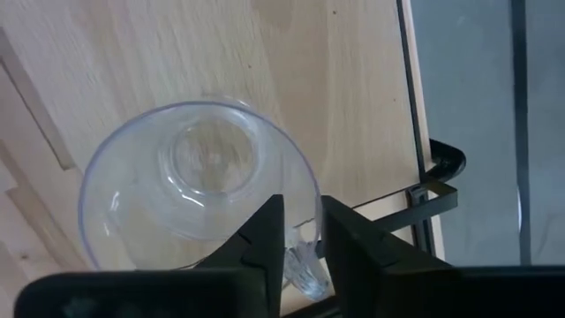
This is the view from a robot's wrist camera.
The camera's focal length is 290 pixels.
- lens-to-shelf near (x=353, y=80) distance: 16.4 centimeters
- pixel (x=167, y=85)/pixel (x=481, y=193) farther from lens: pixel (x=481, y=193)
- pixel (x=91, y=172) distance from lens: 15.4 centimeters
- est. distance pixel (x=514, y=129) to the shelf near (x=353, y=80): 169.1 centimeters
